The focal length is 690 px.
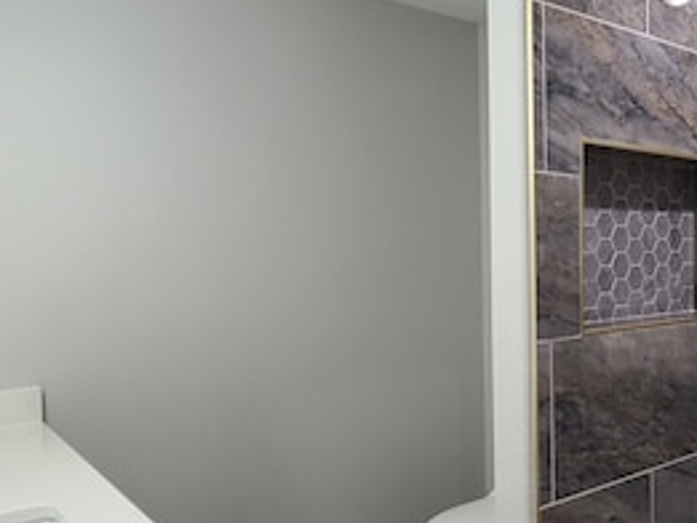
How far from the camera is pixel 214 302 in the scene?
2.43 m

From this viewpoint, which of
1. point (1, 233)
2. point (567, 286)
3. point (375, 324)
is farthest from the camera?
point (375, 324)

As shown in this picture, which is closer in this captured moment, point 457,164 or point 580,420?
point 580,420

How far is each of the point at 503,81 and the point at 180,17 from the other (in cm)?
128

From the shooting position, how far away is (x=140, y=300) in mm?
2320

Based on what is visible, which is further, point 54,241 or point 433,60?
point 433,60

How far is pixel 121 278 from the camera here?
2297 millimetres

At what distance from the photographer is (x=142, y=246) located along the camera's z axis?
7.62 feet

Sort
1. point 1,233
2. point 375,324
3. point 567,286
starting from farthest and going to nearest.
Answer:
point 375,324
point 1,233
point 567,286

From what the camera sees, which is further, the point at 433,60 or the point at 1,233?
the point at 433,60

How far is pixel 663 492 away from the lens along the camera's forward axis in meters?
1.63

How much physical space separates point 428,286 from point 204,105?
42.6 inches

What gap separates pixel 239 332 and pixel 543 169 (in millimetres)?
1351

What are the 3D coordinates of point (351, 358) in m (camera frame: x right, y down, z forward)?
(0.04, 0.38, 2.67)

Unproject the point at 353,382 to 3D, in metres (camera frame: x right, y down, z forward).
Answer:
(0.05, 0.47, 2.67)

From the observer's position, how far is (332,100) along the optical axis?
264 cm

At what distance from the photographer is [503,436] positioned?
1486mm

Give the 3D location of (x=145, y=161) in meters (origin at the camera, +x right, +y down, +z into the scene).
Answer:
(-0.59, -0.30, 2.33)

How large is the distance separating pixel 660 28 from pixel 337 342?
1.57 metres

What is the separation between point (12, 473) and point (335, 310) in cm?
120

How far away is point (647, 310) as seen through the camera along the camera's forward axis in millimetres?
1744

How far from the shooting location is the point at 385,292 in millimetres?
2744

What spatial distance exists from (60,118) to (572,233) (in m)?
1.53
